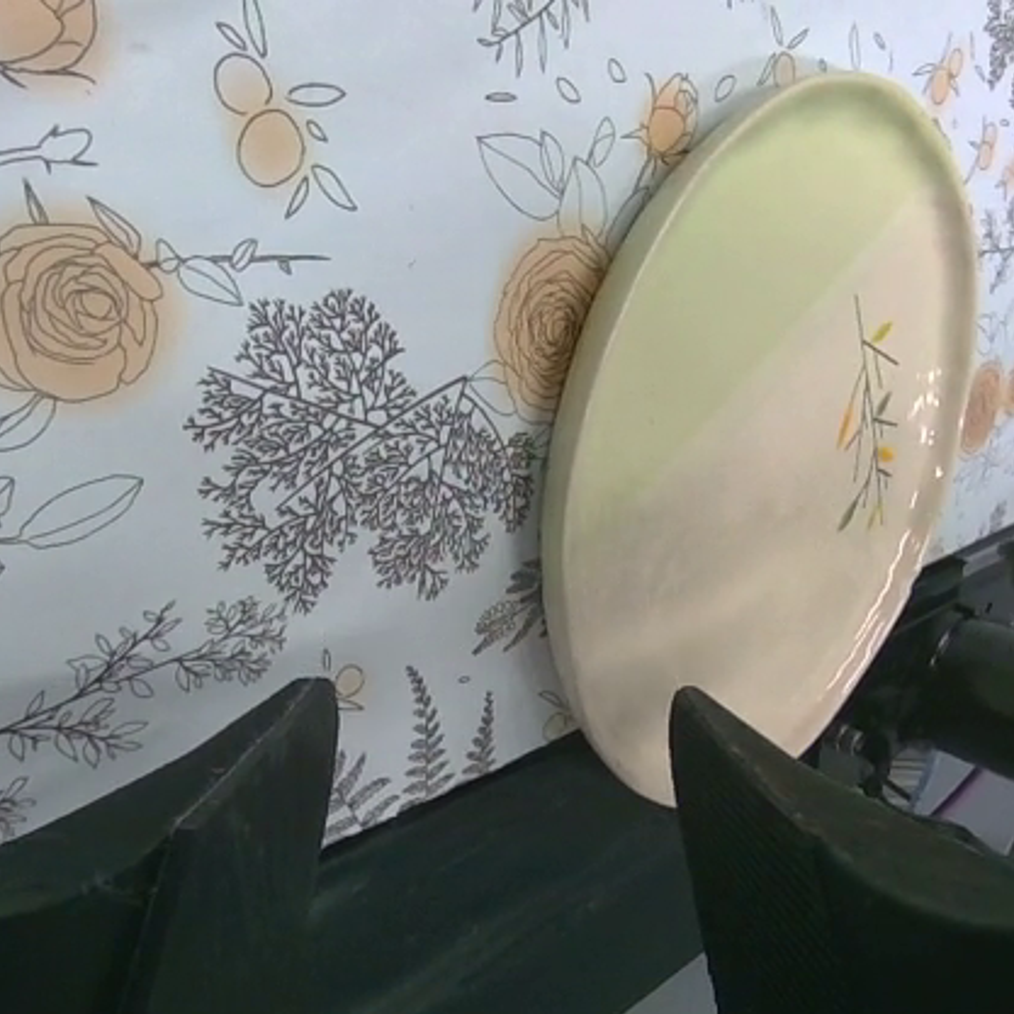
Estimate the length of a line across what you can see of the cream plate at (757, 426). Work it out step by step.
Actual span ≈ 20.1 cm
Edges: (649, 795), (864, 75)
Apparent span = sqrt((864 - 649)^2 + (795 - 75)^2) = 751 px
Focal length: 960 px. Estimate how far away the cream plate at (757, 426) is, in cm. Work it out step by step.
Distance from the camera = focal length * actual span / apparent span = 960 * 20.1 / 751 = 25.7 cm
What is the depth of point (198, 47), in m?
0.142
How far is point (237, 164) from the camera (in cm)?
15.2
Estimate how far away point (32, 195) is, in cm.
13.3
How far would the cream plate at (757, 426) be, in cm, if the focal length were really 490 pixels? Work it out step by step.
Distance from the camera = focal length * actual span / apparent span = 490 * 20.1 / 751 = 13.1 cm
